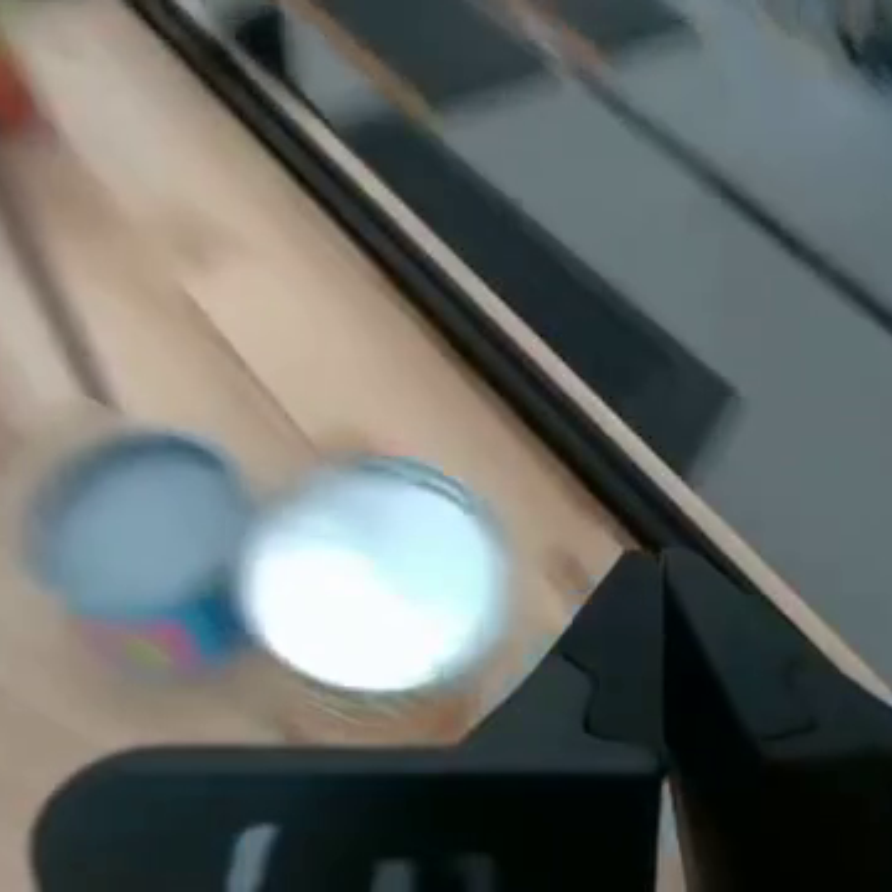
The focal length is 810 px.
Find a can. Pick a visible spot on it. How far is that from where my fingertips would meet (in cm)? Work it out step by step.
Where the fingertips would meet: at (645, 589), depth ~ 10.9 cm
Can: at (147, 504), depth ~ 26.8 cm
Forward = object depth - fingertip depth = 26.8 - 10.9 = 15.9 cm
Right of the fingertips ~ -15.1 cm
Down from the fingertips ~ -0.1 cm
Straight-line distance = sqrt(forward**2 + right**2 + down**2) = sqrt(15.9**2 + (-15.1)**2 + (-0.1)**2) = 21.9 cm
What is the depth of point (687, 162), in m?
1.795
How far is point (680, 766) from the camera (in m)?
0.083
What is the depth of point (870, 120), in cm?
199.0
